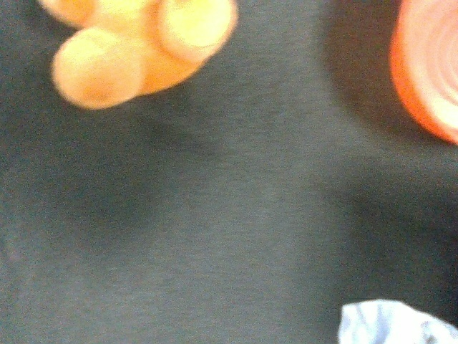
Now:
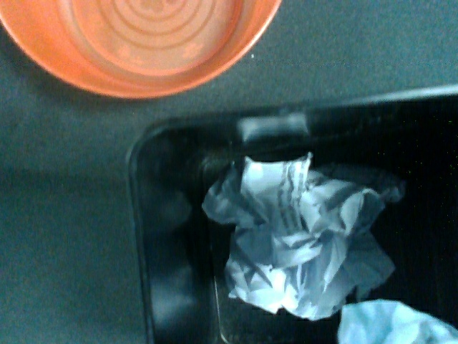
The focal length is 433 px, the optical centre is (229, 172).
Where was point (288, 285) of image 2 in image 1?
out of view
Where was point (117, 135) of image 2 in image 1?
[408, 173]
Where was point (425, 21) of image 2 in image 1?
out of view
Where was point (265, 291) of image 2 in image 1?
out of view
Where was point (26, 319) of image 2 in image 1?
[289, 315]
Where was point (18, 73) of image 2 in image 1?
[334, 99]
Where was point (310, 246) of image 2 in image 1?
out of view
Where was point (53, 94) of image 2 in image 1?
[361, 124]
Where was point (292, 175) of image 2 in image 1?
out of view
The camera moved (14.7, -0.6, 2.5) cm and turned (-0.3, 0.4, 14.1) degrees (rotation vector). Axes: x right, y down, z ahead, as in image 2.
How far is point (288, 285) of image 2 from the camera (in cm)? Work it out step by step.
Match in image 1: out of view, so can't triangulate
Depth by eye ≈ 18.2 cm
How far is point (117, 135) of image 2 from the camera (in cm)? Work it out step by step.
Match in image 1: (408, 173)
Lens distortion: small
Without the rotation = (408, 173) rotated by (0.3, -0.4, -14.1) degrees = (399, 128)
Shift in x = 399 - 117 = 282 px
Pixels from centre = 399 - 229 = 170 px
Depth = (focal length * move right - pixels from centre * move ahead) / shift = (433 * 14.7 - 170 * 2.5) / 282 = (6365.1 - 425) / 282 = 5940.1 / 282 = 21.1 cm
